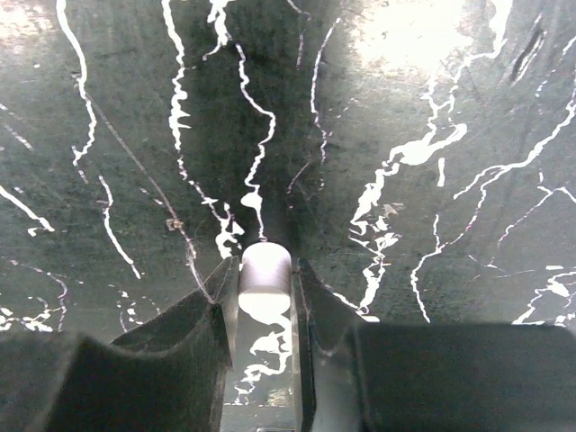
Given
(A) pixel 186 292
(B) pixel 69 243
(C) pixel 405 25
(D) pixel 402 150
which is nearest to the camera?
(C) pixel 405 25

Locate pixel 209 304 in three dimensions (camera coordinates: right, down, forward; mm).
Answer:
(-19, 22, 96)

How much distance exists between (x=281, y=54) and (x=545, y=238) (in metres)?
0.121

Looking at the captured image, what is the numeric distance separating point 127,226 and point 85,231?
18 mm

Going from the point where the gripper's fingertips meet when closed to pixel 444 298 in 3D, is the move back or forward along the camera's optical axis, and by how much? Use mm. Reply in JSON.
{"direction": "forward", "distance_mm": 25}

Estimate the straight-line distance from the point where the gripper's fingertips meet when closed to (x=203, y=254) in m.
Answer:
0.026

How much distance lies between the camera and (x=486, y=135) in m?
0.119

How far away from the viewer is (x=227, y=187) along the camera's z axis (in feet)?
0.438

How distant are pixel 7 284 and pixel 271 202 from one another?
0.130 metres

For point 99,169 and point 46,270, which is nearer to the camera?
point 99,169

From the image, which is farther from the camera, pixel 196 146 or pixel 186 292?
pixel 186 292

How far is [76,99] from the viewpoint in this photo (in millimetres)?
112

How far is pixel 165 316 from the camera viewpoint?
8.9 cm

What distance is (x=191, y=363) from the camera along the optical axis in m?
0.070

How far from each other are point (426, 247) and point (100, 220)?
4.90 inches

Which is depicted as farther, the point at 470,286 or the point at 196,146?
the point at 470,286

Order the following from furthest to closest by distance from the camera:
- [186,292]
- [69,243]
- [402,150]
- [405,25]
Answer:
[186,292] → [69,243] → [402,150] → [405,25]

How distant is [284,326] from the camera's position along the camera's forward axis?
0.191 m

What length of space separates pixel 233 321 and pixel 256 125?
0.062 meters

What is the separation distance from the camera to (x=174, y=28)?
9.9cm

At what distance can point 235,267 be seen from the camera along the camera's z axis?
135 mm

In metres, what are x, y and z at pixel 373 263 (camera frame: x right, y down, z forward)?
(0.035, 0.019, 0.159)

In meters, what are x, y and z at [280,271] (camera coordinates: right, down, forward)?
(-0.003, 0.020, 0.141)

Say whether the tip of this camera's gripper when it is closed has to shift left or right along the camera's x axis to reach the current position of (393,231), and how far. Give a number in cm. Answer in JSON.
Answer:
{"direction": "right", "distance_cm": 4.8}

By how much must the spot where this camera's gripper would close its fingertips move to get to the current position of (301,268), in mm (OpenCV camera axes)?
(13, -2, -21)

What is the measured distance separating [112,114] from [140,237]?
0.052 meters

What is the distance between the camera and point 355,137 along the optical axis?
4.71 inches
